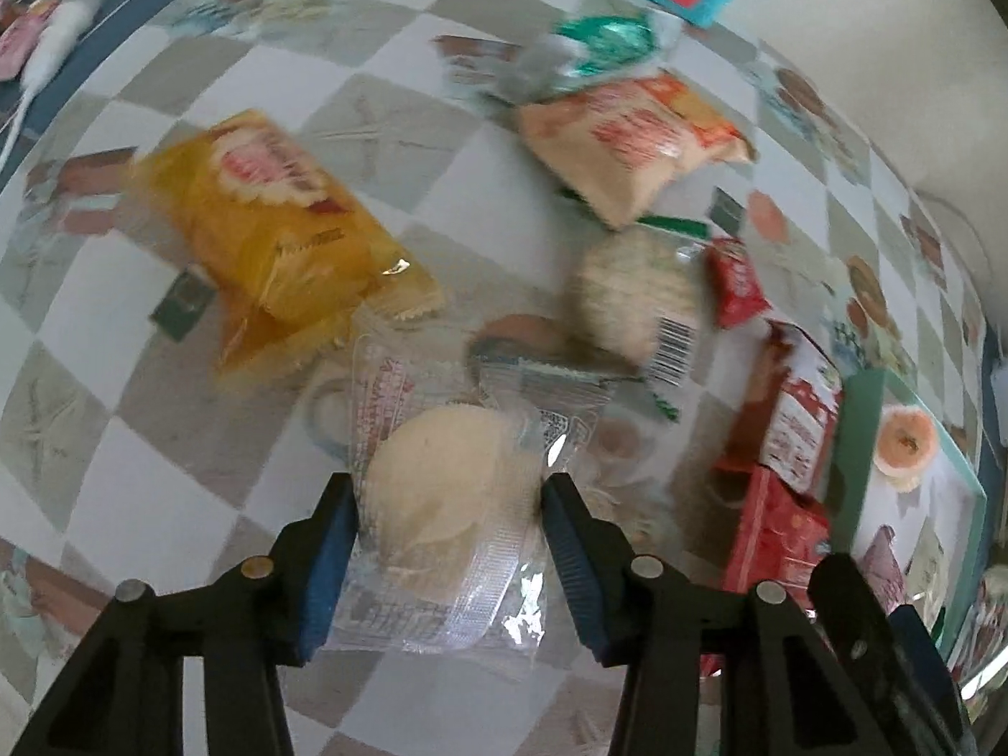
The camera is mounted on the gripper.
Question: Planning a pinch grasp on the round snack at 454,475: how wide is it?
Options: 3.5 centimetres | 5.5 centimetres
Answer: 3.5 centimetres

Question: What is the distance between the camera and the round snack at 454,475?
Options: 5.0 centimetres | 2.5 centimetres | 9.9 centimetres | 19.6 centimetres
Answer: 9.9 centimetres

